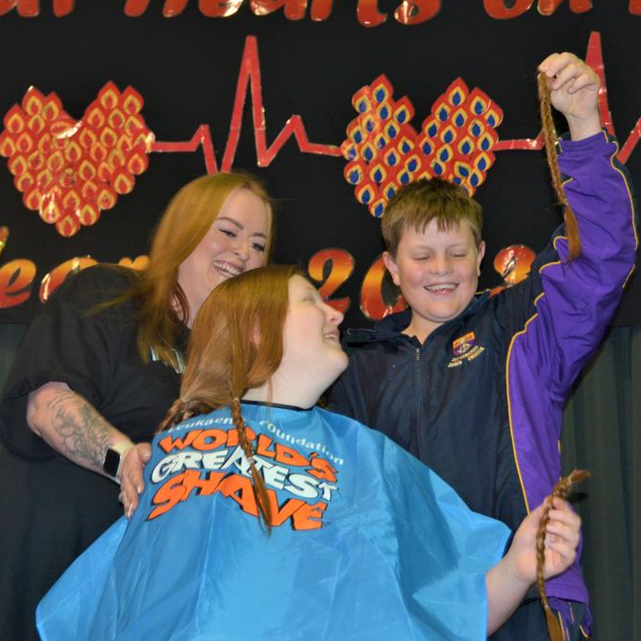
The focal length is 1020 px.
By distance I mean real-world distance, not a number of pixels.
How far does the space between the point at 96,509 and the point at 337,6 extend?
5.79 ft

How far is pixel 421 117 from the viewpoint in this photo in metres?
3.04

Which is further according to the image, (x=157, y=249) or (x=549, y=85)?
(x=157, y=249)

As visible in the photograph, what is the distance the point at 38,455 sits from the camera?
205cm

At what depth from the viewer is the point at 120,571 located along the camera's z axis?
66.4 inches

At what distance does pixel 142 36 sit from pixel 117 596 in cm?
203

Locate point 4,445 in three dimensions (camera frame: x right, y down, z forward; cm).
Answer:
(-64, 25, 207)

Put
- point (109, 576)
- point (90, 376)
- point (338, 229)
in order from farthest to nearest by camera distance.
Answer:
1. point (338, 229)
2. point (90, 376)
3. point (109, 576)

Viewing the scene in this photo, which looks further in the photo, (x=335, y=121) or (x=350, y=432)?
(x=335, y=121)

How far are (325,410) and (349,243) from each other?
1.14 metres

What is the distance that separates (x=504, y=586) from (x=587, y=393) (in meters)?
1.50

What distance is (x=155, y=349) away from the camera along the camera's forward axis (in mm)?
2127

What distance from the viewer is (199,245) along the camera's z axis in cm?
233

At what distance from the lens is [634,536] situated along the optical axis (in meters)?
2.88

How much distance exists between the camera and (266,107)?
3.08 metres

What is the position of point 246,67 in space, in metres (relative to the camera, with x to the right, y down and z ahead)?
(-0.22, -0.77, 3.10)

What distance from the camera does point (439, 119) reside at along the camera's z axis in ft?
9.95

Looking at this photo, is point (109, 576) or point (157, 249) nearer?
point (109, 576)

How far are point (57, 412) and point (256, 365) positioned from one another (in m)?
0.43

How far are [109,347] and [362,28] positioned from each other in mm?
1482

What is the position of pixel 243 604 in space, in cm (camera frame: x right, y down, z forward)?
(-11, 42, 151)

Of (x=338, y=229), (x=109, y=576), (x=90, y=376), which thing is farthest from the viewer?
(x=338, y=229)

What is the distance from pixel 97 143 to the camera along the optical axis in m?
3.18
